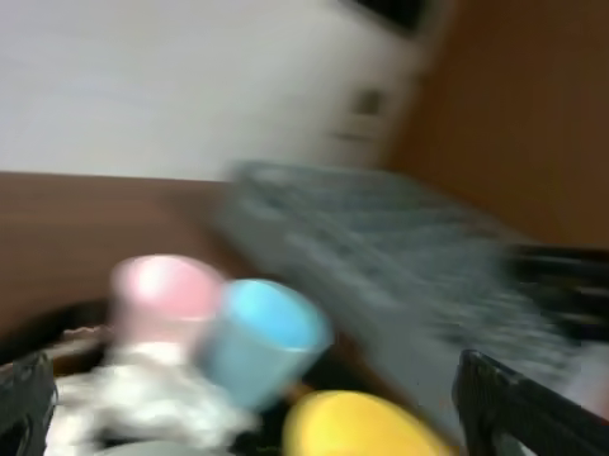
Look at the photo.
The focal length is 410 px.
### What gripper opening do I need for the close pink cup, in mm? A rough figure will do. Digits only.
72

